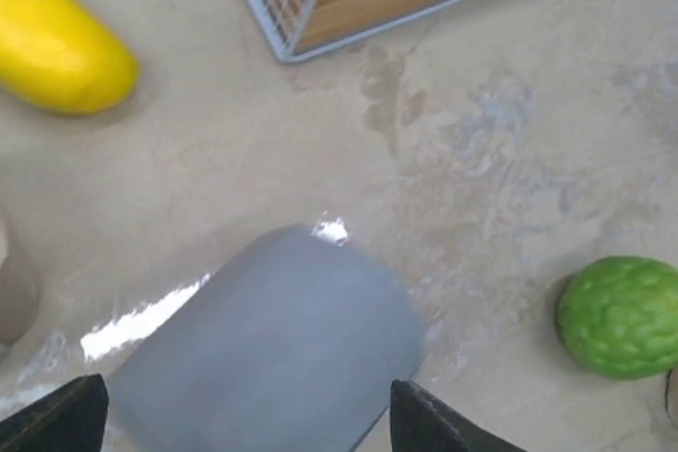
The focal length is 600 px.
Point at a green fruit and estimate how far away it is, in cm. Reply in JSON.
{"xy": [632, 319], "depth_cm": 32.7}
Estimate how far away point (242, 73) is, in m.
0.362
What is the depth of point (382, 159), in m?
0.373
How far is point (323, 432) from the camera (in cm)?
23.8
